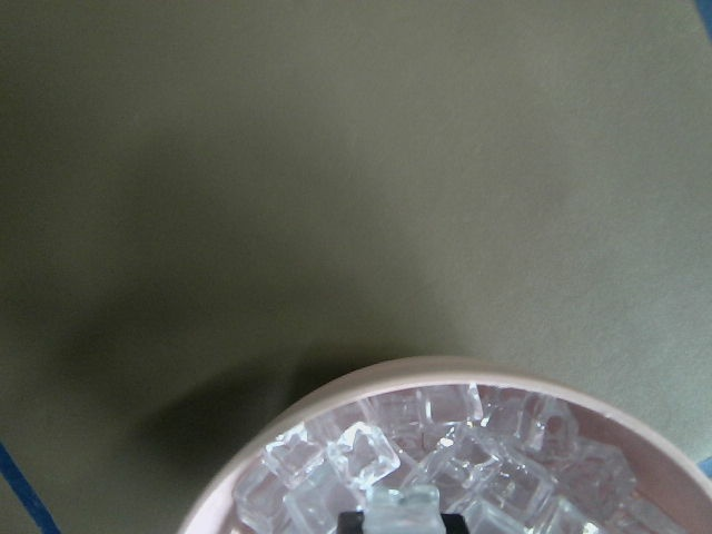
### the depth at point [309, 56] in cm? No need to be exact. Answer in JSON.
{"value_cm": 23}

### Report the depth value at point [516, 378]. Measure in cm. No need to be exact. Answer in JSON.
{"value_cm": 15}

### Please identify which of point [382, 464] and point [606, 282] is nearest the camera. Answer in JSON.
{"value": "point [382, 464]"}

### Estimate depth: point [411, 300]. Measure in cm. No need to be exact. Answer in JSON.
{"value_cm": 25}

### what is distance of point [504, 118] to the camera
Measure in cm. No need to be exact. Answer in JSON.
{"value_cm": 23}

